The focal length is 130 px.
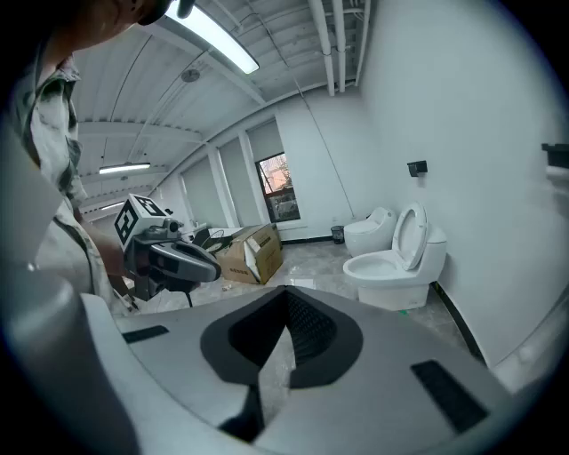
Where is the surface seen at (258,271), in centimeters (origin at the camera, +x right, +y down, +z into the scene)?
(-34.2, 61.3, 158.6)

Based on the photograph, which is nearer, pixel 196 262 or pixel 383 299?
pixel 196 262

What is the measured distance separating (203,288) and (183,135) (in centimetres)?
305.7

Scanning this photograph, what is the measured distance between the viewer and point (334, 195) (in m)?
2.262

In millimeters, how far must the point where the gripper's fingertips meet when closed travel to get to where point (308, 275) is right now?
1684

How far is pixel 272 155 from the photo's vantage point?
8.649 ft

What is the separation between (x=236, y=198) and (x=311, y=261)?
2354 mm

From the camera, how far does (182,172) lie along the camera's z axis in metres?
3.505

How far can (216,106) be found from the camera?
73.68 inches

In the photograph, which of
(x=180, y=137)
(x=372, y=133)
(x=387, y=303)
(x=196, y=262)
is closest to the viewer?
(x=196, y=262)

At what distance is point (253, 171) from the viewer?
2788 mm

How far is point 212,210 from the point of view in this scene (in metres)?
3.458

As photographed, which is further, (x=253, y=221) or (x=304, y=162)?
(x=253, y=221)

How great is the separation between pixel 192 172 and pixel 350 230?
4282mm

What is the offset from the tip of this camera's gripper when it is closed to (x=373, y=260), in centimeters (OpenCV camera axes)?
(77.7, 28.9, 92.7)

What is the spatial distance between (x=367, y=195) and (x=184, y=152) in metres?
4.434

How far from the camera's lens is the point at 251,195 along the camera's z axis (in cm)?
300.9

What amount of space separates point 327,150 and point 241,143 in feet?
5.914

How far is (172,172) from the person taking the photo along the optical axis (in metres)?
3.458

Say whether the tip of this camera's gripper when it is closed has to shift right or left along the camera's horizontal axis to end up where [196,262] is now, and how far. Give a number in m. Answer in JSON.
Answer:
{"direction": "left", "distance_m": 0.117}

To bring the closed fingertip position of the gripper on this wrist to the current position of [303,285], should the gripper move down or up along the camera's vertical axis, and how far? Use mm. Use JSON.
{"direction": "down", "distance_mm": 696}

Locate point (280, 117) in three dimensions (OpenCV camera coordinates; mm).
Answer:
(-104, -1976, 2176)

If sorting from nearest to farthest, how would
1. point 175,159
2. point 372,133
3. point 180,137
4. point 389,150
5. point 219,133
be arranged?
1. point 389,150
2. point 372,133
3. point 180,137
4. point 219,133
5. point 175,159

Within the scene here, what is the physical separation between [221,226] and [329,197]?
2.842m

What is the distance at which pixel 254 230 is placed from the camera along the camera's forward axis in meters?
1.762

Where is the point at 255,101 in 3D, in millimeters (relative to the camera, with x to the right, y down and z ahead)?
(-577, -2290, 2021)
